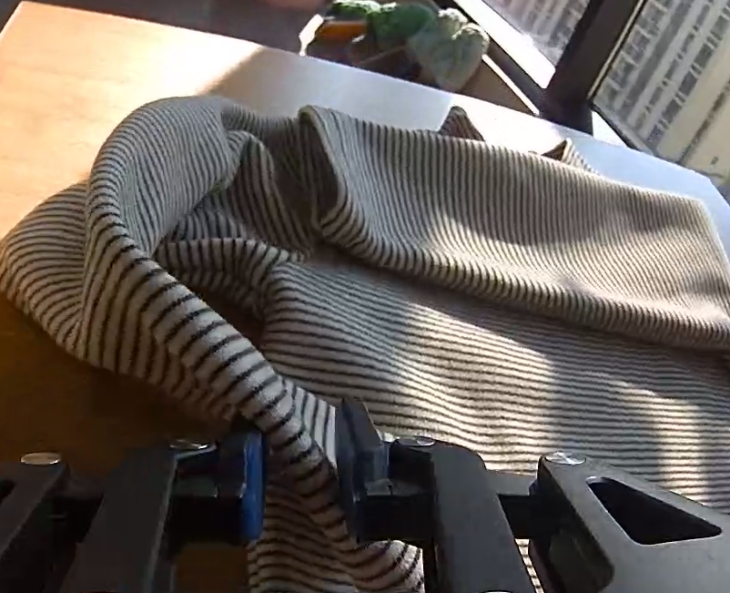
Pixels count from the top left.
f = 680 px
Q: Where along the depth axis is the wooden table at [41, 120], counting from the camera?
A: 302 mm
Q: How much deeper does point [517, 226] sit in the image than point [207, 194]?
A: 98 mm
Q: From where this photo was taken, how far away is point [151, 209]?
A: 197 mm
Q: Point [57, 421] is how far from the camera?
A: 203 mm
